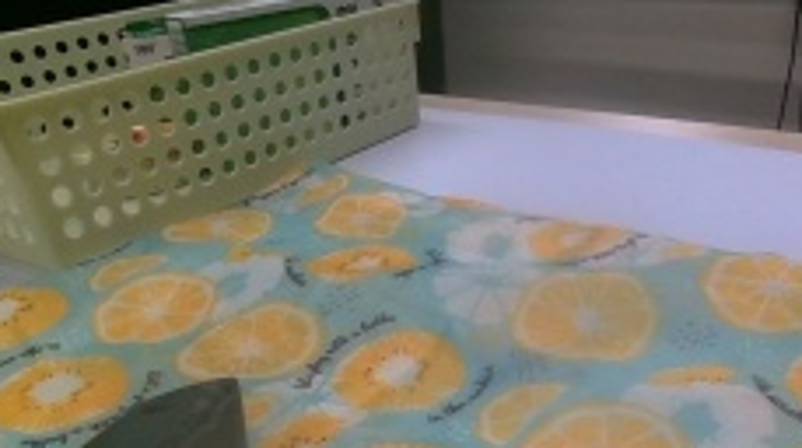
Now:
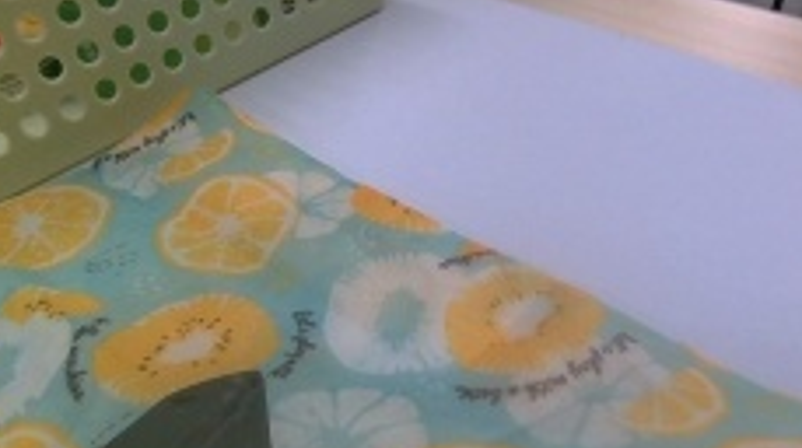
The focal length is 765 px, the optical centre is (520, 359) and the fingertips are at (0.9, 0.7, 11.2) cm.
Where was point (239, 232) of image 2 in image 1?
[371, 220]
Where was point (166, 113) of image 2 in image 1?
[293, 171]
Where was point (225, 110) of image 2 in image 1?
[335, 167]
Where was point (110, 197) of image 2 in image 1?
[269, 213]
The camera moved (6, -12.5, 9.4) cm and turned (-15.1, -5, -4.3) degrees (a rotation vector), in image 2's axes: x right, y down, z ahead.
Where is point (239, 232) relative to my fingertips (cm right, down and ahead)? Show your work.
Match in image 1: (371, 220)
Lens distortion: small
Corrected for the turn = (371, 220) rotated by (15.1, 5, 4.3) degrees = (449, -10)
Parallax in y = -10 - 232 = -242 px
Pixels from centre = -10 - 359 = -369 px
Depth = (focal length * move down - pixels from centre * move ahead) / parallax = (765 * (-12.5) - (-369) * 9.4) / (-242) = (-9562.5 - (-3468.6)) / (-242) = -6093.9 / (-242) = 25.2 cm
Right of the camera = (x - centre x) * depth / focal length = (239 - 520) * 25.2 / 765 = -9.3 cm
Down from the camera = (y - centre y) * depth / focal length = (232 - 359) * 25.2 / 765 = -4.2 cm
Offset = (right, down, depth) - fingertips = (-9.3, -4.2, 25.2) - (0.9, 0.7, 11.2) = (-10.2, -4.9, 14.0) cm
Between the fingers? no
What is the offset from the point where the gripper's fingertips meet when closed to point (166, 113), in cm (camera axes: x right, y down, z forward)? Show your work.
Match in image 1: (293, 171)
Lens distortion: small
Corrected for the turn = (293, 171) rotated by (15.1, 5, 4.3) degrees = (367, -72)
Parallax in x = 367 - 166 = 201 px
Pixels from centre = 367 - 520 = -153 px
Depth = (focal length * move right - pixels from centre * move ahead) / parallax = (765 * 6 - (-153) * 9.4) / 201 = (4590 - (-1438.2)) / 201 = 6028.2 / 201 = 30.0 cm
Right of the camera = (x - centre x) * depth / focal length = (166 - 520) * 30.0 / 765 = -13.9 cm
Down from the camera = (y - centre y) * depth / focal length = (113 - 359) * 30.0 / 765 = -9.6 cm
Offset = (right, down, depth) - fingertips = (-13.9, -9.6, 30.0) - (0.9, 0.7, 11.2) = (-14.8, -10.3, 18.8) cm
Between the fingers? no
